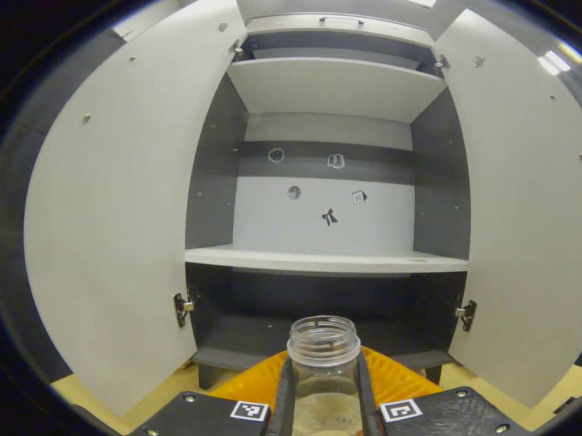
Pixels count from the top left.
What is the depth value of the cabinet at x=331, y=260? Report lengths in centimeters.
33.5 cm
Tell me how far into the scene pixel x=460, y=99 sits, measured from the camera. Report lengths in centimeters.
30.1 cm
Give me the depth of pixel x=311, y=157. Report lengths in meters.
0.616 m
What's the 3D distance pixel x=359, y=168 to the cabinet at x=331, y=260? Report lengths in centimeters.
38.0 cm
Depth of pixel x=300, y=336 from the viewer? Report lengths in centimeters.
10.9 cm
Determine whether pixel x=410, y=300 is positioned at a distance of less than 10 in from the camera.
No
